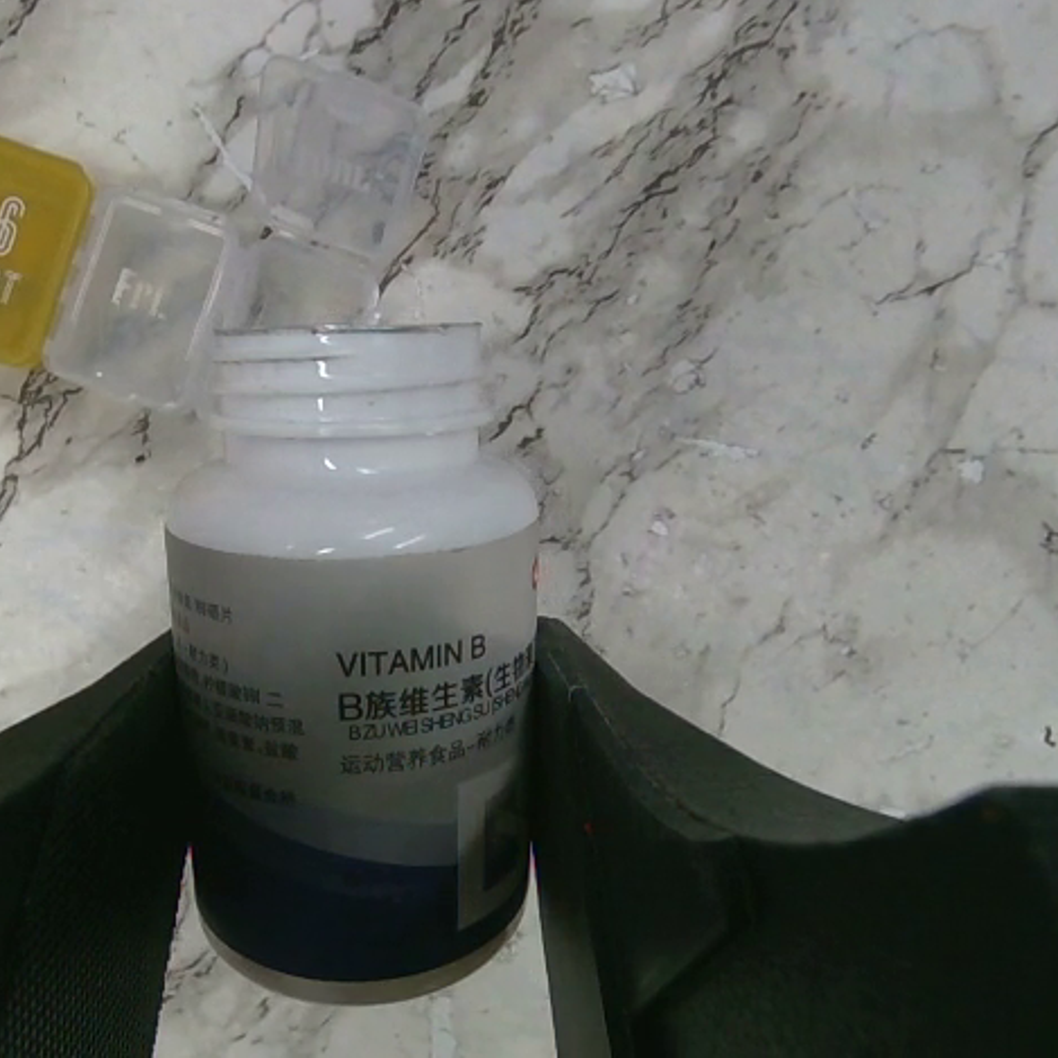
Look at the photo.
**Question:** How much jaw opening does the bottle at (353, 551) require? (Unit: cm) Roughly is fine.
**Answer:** 5cm

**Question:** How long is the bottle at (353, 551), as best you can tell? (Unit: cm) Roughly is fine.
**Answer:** 8cm

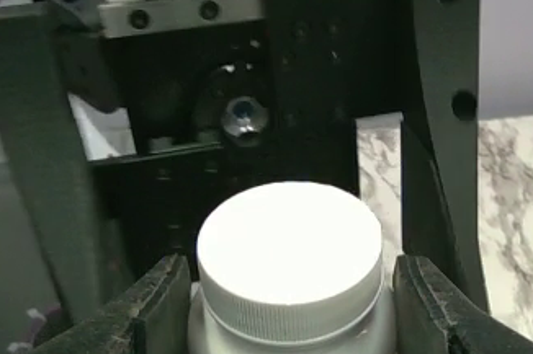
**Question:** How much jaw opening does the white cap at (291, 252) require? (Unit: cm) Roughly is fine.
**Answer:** 4cm

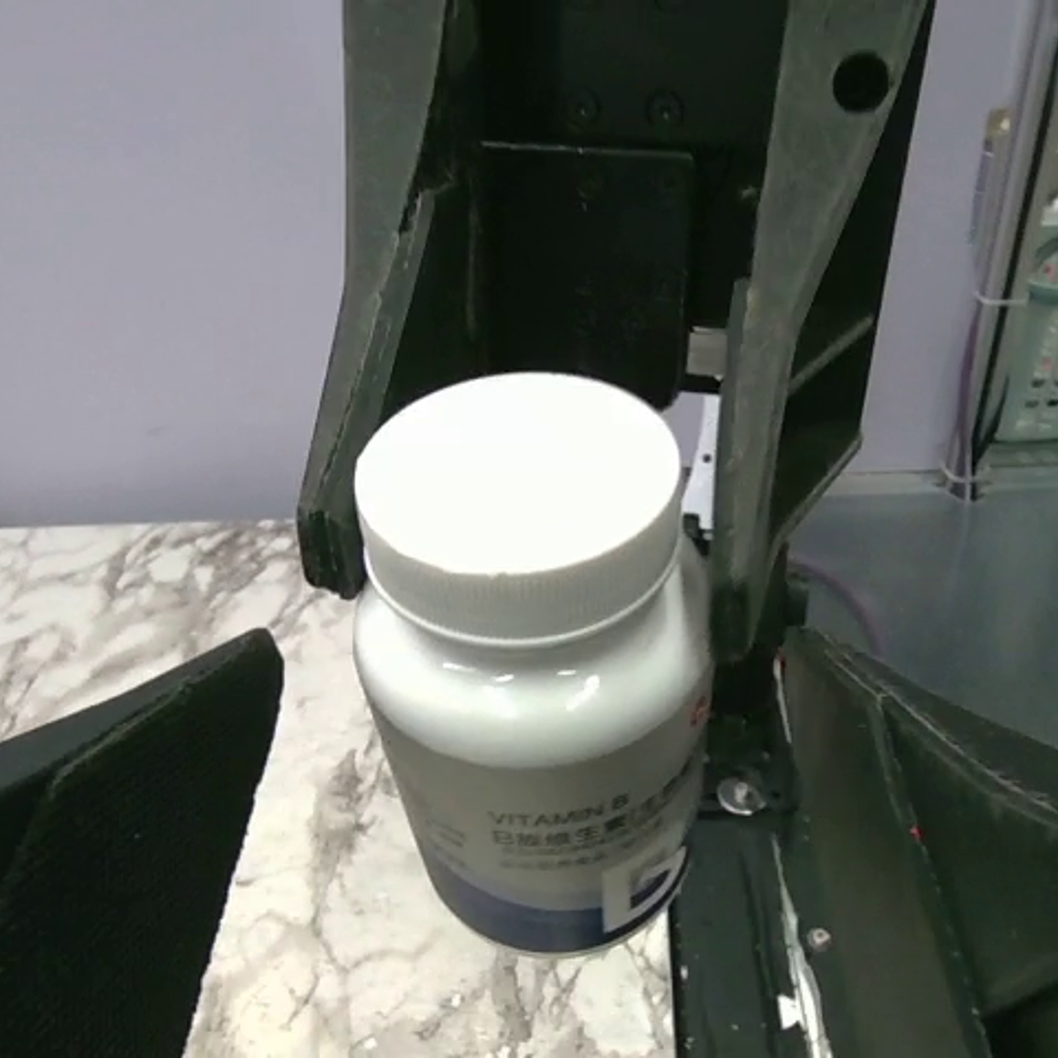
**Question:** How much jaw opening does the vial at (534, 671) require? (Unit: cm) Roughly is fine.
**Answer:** 5cm

